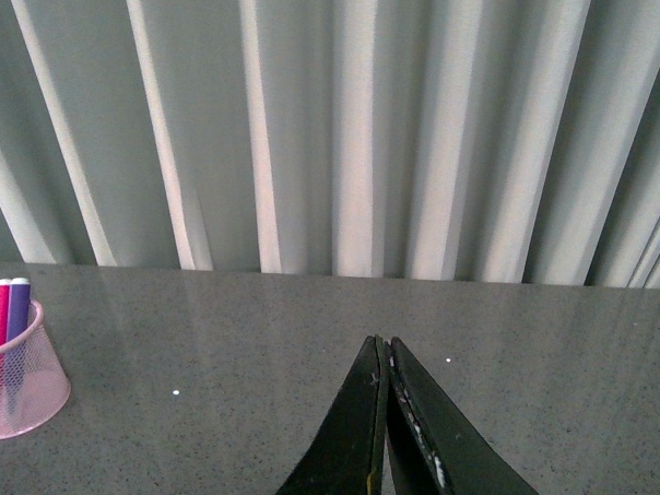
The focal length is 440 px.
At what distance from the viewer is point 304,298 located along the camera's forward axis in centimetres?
60.1

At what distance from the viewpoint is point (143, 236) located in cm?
67.7

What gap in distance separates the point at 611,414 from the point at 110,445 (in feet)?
1.547

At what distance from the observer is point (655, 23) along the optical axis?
1.464 feet

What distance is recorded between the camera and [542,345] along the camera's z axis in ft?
1.661

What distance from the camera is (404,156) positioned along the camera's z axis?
59.3 centimetres

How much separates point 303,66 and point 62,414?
460 millimetres

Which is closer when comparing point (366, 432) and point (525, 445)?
point (366, 432)

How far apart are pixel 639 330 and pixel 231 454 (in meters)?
0.505

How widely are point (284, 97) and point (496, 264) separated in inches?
14.72

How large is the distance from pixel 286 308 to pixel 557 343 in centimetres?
33.8

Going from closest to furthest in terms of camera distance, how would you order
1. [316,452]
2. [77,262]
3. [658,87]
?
[316,452] → [658,87] → [77,262]

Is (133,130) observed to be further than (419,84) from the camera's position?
Yes

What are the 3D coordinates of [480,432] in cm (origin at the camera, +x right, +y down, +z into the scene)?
(13.9, 17.2, 39.8)

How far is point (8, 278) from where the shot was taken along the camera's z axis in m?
0.651

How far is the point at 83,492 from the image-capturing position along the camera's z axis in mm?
350

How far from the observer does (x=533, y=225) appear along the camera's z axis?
0.583 metres

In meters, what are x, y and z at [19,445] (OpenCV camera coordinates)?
(-0.278, 0.177, 0.388)

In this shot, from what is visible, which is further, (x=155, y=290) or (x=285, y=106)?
(x=155, y=290)

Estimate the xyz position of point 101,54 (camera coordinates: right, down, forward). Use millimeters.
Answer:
(-278, -235, 531)

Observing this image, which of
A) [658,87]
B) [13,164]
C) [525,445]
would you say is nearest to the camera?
[525,445]

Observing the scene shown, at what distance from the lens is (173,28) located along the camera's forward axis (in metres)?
0.504

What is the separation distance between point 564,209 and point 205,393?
19.82 inches
